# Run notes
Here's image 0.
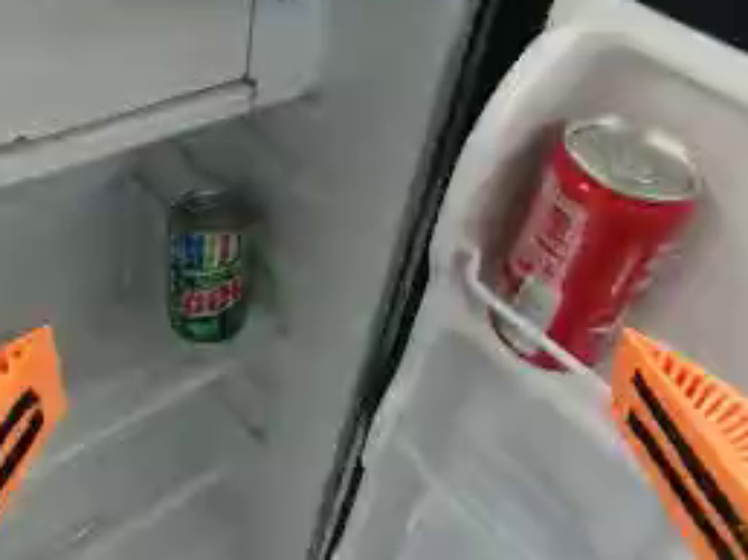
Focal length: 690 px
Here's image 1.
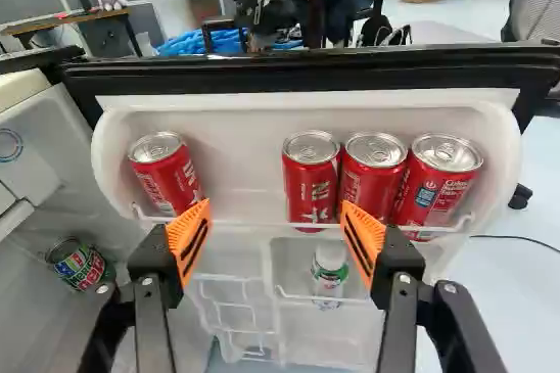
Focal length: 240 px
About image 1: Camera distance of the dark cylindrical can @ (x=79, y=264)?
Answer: roughly 40.1 centimetres
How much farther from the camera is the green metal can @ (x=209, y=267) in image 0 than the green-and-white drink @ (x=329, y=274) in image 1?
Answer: 17.5 centimetres
